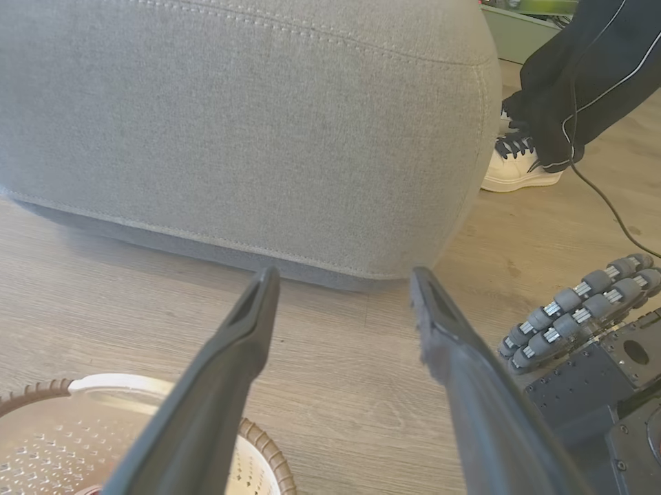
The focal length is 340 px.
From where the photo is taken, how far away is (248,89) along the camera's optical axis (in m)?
0.26

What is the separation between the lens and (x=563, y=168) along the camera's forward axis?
717 mm

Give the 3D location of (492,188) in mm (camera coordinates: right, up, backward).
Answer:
(365, 135, -737)

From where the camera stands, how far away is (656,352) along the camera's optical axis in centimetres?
29.8

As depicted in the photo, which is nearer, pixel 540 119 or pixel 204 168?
pixel 204 168

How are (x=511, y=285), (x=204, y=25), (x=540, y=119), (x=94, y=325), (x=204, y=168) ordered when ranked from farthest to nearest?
(x=540, y=119)
(x=511, y=285)
(x=94, y=325)
(x=204, y=168)
(x=204, y=25)

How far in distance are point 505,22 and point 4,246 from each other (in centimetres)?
173.0

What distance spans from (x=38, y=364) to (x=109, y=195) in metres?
0.21

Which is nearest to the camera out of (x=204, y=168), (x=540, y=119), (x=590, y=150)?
(x=204, y=168)

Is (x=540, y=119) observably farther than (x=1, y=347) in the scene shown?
Yes

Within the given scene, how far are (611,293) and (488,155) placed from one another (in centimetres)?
18.5

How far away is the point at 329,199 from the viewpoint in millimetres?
307

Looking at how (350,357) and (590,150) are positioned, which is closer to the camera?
(350,357)

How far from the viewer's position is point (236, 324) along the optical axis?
8.5cm

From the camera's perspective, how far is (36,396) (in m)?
0.24

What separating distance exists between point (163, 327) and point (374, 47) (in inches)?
15.71

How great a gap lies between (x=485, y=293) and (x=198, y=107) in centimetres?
49.0

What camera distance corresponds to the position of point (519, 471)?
0.177 feet

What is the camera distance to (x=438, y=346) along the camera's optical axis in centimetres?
8.0

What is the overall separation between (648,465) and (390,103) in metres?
0.37

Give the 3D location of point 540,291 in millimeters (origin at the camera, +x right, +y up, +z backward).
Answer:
(366, -77, -565)

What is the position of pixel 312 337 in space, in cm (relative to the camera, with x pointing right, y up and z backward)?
(-2.3, -12.0, -45.6)

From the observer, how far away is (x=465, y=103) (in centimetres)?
25.6
